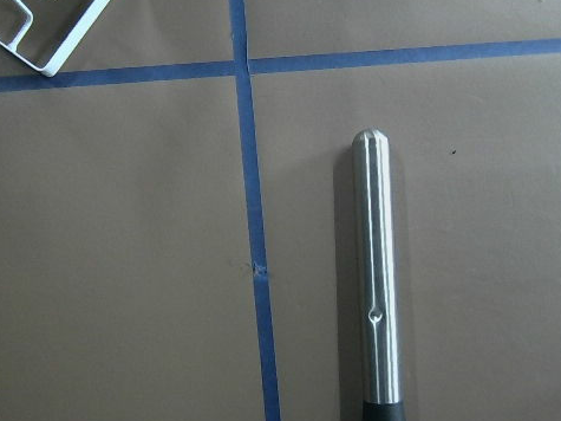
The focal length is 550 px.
(1) Is the camera more than 20cm away from pixel (13, 303)?
Solution: Yes
(2) Could you work out the distance between pixel (547, 419) and pixel (252, 109)?
Solution: 28.7cm or so.
(3) Tell me how far it is between pixel (350, 375) and pixel (13, 303).
Solution: 22.1cm or so.
(4) Check whether the distance from the camera to pixel (389, 189) is below 90cm.
Solution: Yes
(5) Kindly provide the distance between pixel (236, 155) and pixel (389, 189).
Solution: approx 10.2cm
(6) the camera and pixel (252, 109) less than 20cm apart?
Solution: No
